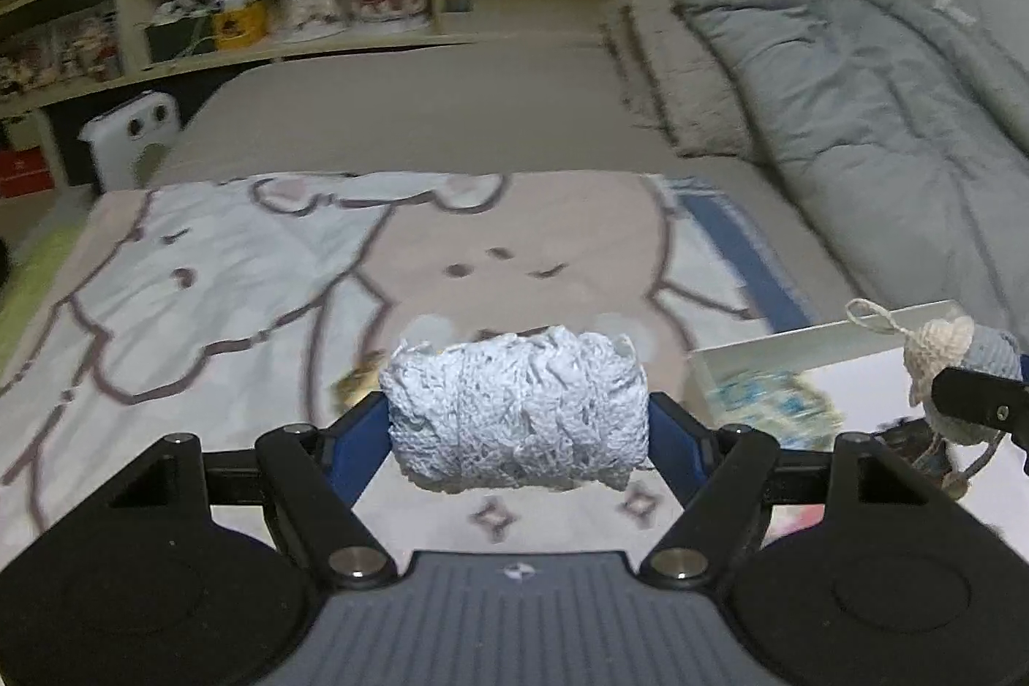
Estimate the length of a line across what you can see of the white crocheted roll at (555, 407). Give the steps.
Actual span: about 6.4 cm
Edges: (390, 408), (646, 407)
Span in the image = sqrt((646 - 390)^2 + (408 - 407)^2) = 256 px
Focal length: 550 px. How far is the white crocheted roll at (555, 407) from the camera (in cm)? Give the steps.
Distance = focal length * actual span / span in the image = 550 * 6.4 / 256 = 13.8 cm
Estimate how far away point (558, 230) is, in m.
0.552
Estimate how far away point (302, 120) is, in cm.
76.0
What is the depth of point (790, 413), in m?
0.346
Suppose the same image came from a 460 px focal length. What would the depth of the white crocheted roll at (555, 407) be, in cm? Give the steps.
Distance = focal length * actual span / span in the image = 460 * 6.4 / 256 = 11.5 cm
